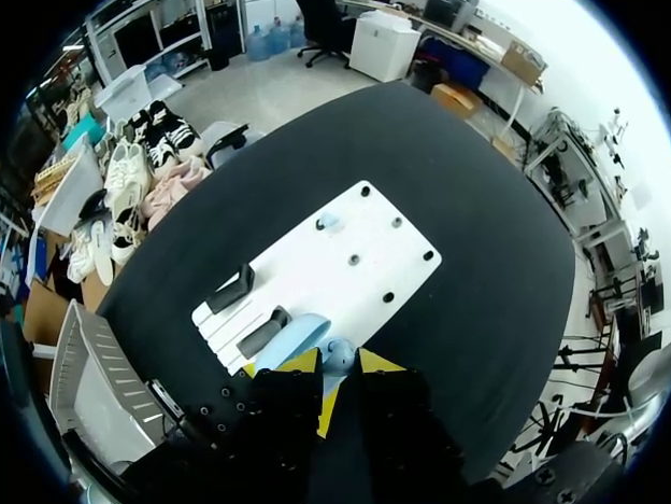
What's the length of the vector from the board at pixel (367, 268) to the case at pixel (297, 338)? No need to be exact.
19 cm
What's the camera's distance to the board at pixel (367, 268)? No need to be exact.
27 cm
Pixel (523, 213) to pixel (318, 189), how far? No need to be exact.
42 cm
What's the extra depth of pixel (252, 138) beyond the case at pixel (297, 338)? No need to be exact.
93 cm
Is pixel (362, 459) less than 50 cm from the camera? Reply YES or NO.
YES
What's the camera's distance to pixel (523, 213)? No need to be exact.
35 cm
